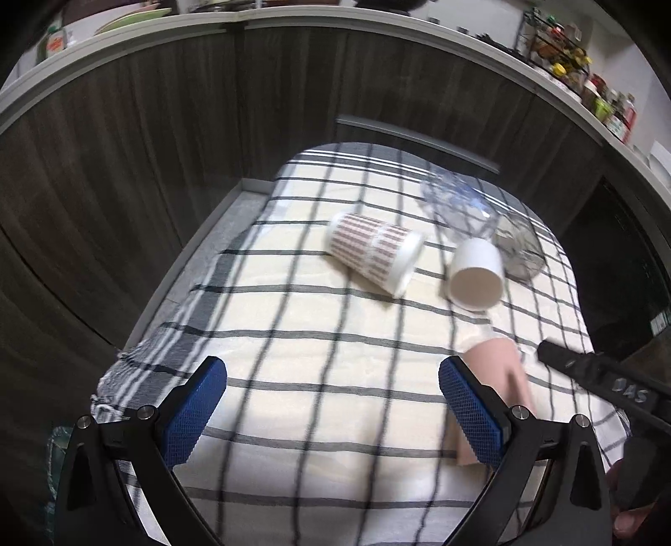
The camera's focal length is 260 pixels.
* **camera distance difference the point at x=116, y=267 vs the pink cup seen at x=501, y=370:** 297 millimeters.
